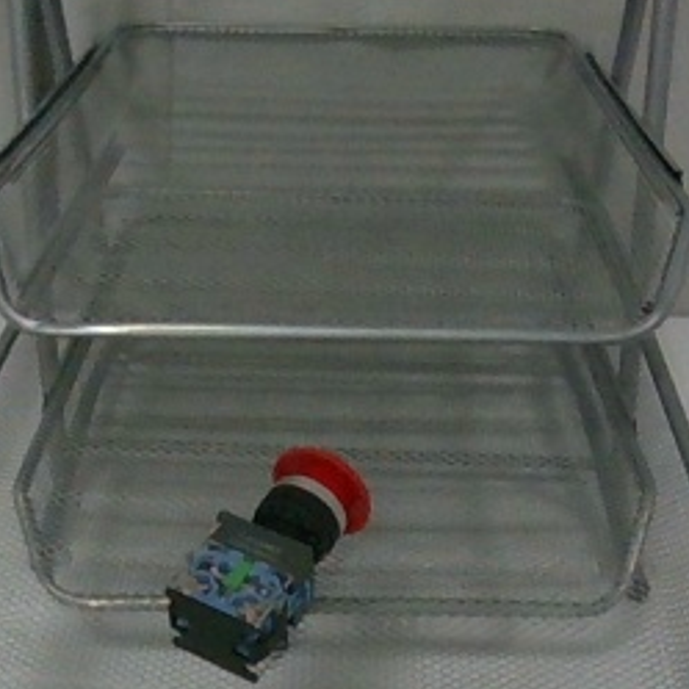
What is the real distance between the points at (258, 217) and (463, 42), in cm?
25.0
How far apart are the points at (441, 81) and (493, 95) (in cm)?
3.2
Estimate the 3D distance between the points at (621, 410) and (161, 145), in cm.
30.0
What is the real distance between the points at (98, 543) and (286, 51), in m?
0.315
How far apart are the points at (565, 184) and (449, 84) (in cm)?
10.0
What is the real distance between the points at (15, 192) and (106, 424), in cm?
19.1
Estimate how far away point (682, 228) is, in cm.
40.4
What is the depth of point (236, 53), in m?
0.656
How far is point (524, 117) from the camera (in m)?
0.622
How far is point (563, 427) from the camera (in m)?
0.606
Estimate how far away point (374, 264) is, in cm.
43.8
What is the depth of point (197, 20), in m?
0.657
